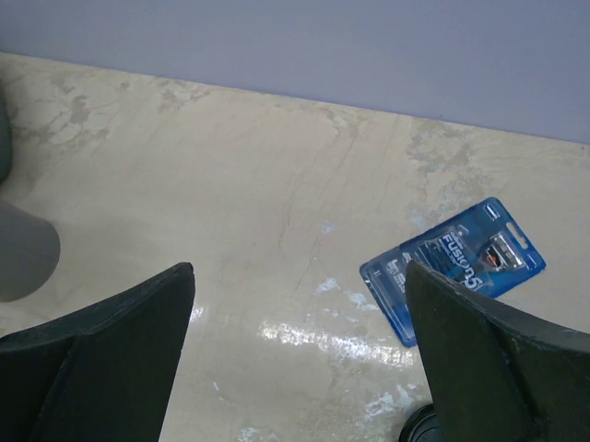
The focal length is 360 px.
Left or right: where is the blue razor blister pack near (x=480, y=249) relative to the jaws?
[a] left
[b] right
[b] right
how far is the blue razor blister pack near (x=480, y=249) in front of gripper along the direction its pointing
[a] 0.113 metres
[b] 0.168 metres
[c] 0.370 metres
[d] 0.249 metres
[b] 0.168 metres
